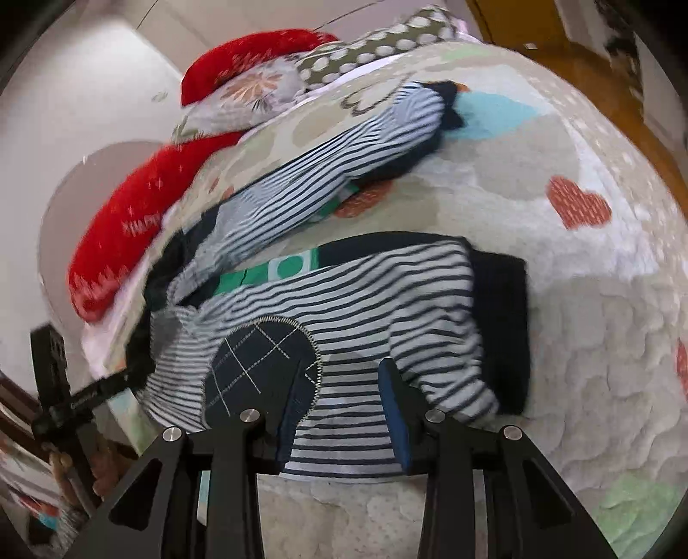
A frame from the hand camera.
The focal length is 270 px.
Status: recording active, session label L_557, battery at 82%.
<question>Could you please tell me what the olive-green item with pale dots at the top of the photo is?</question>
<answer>A pillow or cushion</answer>
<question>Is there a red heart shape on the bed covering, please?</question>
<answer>Yes, there is.</answer>
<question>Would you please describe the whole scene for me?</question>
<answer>A striped black-and-white garment with dark sections is spread out on a pale quilted bed covering with hearts and coloured patches. Red, white and dotted cushions rest along the far side of the bed. Black gripper jaws are visible at the bottom, and a hand holds another black device at the left.</answer>
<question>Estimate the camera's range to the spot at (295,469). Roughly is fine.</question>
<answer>4 in</answer>
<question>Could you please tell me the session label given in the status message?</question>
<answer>The session label is L_557.</answer>
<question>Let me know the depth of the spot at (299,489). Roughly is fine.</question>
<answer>4 in</answer>
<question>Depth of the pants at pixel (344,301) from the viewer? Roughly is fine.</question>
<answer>6 in</answer>
